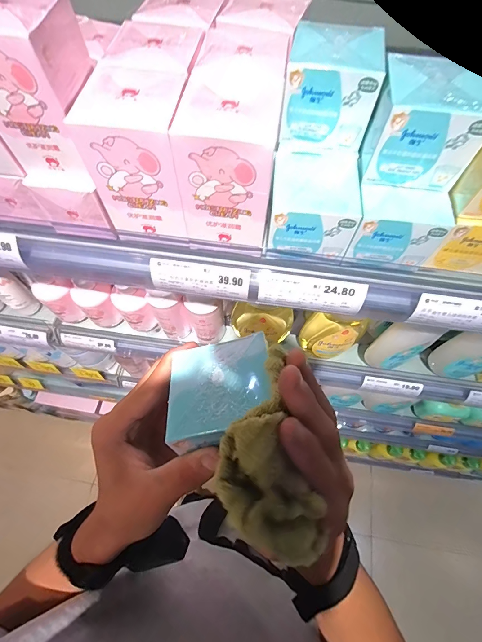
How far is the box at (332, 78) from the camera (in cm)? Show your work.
Endpoints: (332, 24), (332, 149)
Actual size ~ 9.3 cm
Apparent size = 149 - 24 = 125 px
Focal length ~ 320 px
Depth = focal length * actual size / apparent size = 320 * 9.3 / 125 = 23.8 cm
